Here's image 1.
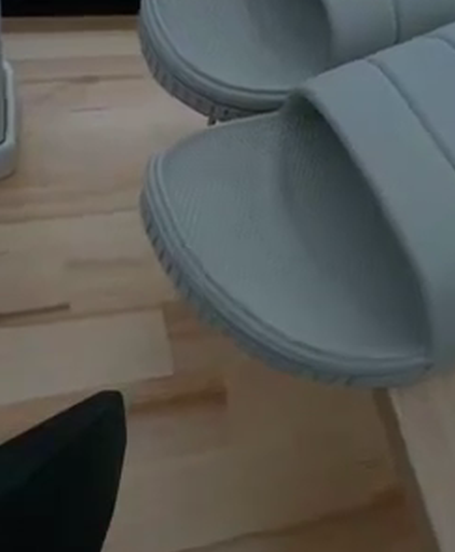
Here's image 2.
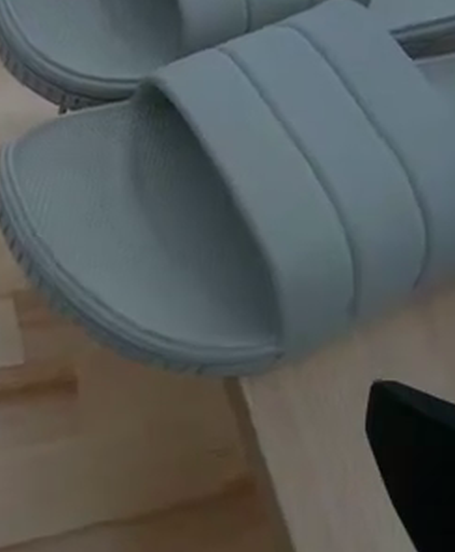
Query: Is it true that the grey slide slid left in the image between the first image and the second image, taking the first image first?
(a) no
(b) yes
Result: b
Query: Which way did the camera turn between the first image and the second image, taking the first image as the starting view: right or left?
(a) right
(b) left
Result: a
